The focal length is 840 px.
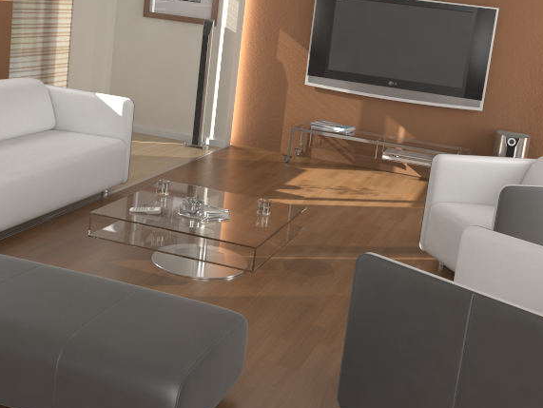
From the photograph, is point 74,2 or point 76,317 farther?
point 74,2

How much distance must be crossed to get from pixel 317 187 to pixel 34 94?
2302 millimetres

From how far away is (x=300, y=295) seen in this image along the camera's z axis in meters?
4.35

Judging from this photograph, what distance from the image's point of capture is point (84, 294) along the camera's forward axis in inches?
122

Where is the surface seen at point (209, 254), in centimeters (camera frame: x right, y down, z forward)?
(-31, 25, 424)

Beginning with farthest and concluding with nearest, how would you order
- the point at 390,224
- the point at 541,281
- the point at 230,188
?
1. the point at 230,188
2. the point at 390,224
3. the point at 541,281

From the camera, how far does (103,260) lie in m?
4.51

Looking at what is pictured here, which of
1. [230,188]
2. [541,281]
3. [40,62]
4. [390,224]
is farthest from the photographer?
[40,62]

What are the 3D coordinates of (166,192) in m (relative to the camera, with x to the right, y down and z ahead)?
(-0.59, -0.07, 4.77)

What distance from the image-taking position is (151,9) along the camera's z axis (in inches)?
306

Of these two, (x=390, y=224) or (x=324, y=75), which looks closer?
(x=390, y=224)

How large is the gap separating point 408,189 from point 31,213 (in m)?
3.35

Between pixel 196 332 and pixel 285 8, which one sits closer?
pixel 196 332

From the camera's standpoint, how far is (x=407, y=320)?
2.85 m

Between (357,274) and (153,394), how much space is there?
821 mm

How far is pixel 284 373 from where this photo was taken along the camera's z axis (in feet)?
11.4

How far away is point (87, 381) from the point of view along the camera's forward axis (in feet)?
8.86

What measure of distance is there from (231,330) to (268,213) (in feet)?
5.41

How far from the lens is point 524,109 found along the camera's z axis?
23.6 ft

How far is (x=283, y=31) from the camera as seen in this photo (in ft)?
25.3

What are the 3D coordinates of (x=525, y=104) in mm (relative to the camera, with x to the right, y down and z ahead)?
(2172, -855, 7193)

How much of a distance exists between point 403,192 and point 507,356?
4.33 m

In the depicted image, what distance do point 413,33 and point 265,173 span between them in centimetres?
179
